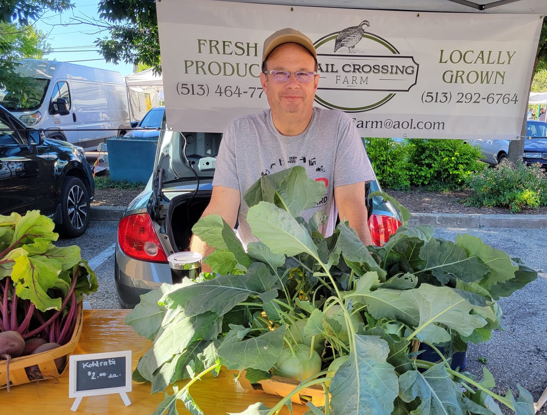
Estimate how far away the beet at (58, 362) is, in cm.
125.5
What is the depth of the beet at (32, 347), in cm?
129.1
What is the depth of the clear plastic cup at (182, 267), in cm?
159.3
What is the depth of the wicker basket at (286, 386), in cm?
104.7
